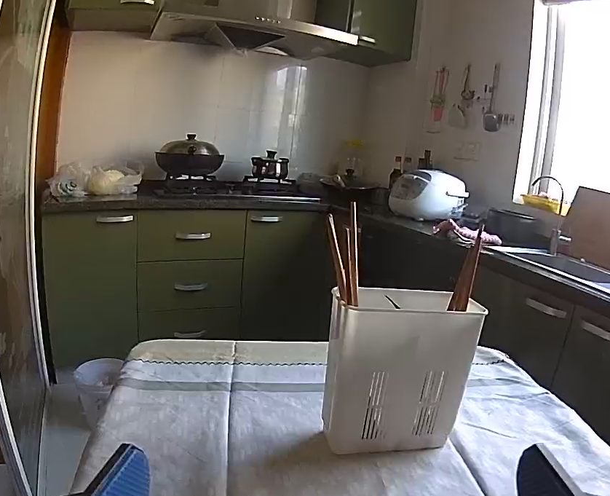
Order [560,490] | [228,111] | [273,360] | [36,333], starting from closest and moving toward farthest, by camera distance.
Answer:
[560,490], [273,360], [36,333], [228,111]

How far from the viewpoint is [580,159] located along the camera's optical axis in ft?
5.255

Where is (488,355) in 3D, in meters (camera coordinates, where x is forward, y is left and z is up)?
(0.687, -0.305, -0.173)

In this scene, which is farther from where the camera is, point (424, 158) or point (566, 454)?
point (424, 158)

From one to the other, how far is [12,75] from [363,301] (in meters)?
1.166

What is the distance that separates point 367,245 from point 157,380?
135.7 centimetres

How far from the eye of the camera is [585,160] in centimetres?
157.9

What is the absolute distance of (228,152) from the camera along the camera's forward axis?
2.362 m

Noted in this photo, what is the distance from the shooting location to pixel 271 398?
50.9 centimetres

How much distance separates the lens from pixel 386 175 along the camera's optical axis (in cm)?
243.3

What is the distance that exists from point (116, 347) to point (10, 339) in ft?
2.575

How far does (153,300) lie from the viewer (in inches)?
71.89

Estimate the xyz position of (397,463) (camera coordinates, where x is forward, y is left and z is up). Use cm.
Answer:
(40.0, -9.1, -21.1)

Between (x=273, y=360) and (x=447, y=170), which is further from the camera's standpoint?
(x=447, y=170)

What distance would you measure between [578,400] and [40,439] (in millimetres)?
1648

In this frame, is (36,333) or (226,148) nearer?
(36,333)

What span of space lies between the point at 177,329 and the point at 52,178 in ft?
2.949

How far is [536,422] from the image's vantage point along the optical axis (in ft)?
1.591

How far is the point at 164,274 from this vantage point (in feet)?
5.990

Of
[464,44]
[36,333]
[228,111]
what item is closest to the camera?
[36,333]

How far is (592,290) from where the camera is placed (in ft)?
3.104

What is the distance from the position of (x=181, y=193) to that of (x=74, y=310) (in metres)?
0.683

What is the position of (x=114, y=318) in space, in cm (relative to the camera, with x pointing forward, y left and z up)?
(177.1, 81.2, -27.4)
